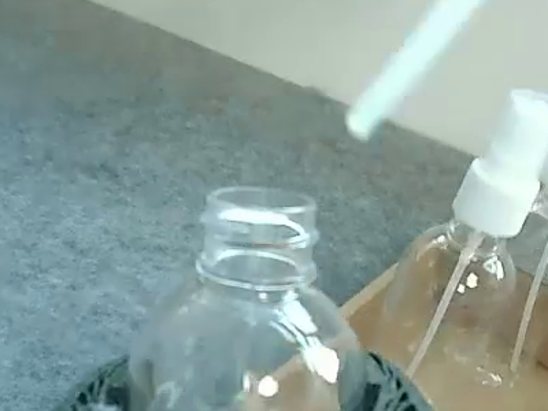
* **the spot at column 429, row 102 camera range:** 47 cm
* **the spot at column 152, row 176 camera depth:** 38 cm
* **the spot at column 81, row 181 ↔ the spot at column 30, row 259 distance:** 7 cm
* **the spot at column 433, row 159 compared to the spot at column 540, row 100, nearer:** The spot at column 540, row 100
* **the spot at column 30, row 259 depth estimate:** 31 cm
